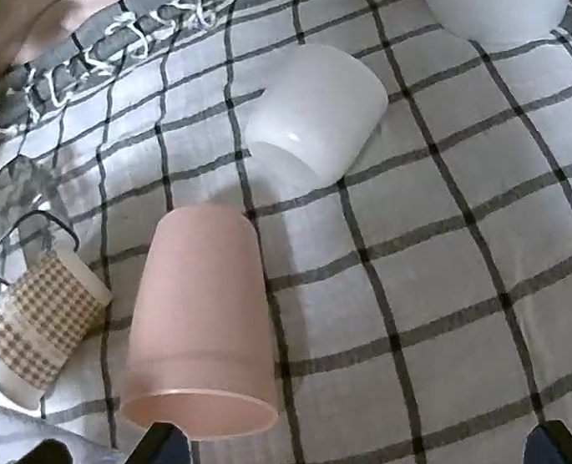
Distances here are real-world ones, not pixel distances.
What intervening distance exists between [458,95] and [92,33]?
369 mm

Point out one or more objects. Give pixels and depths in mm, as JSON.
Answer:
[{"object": "pink cup", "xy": [201, 327], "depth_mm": 216}]

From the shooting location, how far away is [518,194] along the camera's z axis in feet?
0.856

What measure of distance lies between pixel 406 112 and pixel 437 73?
0.040 m

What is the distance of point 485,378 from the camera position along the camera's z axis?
220mm

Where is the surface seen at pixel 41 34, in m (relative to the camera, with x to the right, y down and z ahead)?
(-0.272, -0.220, 0.492)

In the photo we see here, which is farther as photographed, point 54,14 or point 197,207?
point 54,14

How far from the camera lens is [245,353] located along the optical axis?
0.708 ft

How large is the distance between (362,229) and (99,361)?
182 mm

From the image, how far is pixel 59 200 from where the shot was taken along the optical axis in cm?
39.8

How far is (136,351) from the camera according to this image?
0.223 meters

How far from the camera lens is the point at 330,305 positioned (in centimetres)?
26.9

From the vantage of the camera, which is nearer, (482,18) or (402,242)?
(402,242)

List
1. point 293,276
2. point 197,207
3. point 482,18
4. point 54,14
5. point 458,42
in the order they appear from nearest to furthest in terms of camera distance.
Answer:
point 197,207 < point 293,276 < point 482,18 < point 458,42 < point 54,14

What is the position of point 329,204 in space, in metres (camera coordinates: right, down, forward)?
(0.025, -0.016, 0.302)

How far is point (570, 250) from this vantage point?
0.234 metres

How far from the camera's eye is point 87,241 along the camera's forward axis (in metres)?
0.367

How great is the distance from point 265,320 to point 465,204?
0.410ft
